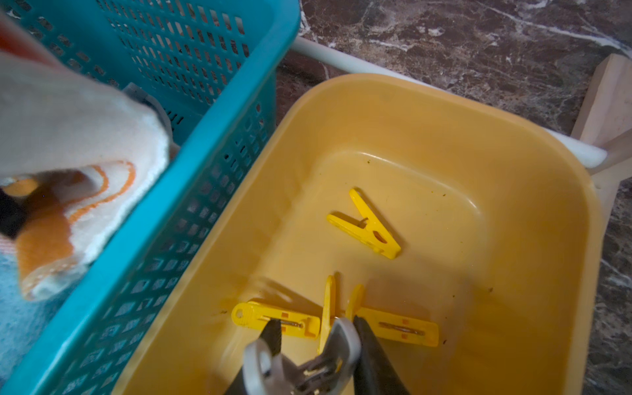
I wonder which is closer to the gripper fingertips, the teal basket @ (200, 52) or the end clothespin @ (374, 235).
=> That would be the end clothespin.
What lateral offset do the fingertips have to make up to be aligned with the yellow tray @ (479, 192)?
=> 11.7cm right.
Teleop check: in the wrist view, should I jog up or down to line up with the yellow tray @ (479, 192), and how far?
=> Should be 2.4cm up.
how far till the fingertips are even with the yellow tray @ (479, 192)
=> About 8.2cm.
